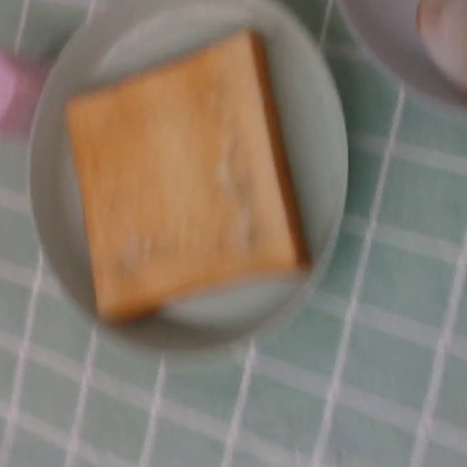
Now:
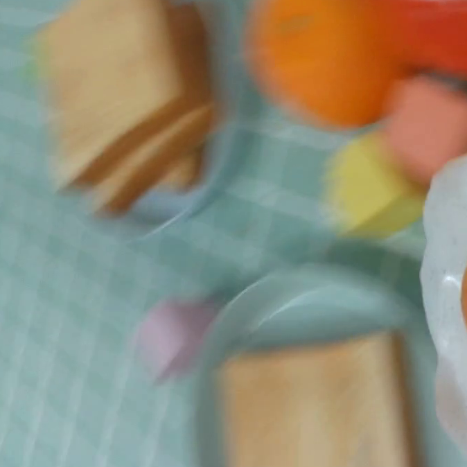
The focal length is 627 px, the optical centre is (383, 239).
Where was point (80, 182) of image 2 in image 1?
out of view
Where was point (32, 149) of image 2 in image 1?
out of view
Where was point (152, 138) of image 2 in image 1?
out of view
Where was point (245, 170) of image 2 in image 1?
out of view
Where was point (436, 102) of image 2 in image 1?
out of view
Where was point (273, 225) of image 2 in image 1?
out of view
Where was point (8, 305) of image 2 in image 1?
out of view
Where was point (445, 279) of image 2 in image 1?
out of view
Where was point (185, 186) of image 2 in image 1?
out of view
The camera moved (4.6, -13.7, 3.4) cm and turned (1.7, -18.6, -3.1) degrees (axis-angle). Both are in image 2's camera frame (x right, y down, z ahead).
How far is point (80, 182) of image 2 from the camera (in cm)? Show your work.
In image 1: out of view, so can't triangulate
Estimated depth ≈ 39.0 cm
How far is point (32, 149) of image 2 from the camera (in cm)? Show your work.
In image 1: out of view, so can't triangulate
Estimated depth ≈ 53.5 cm
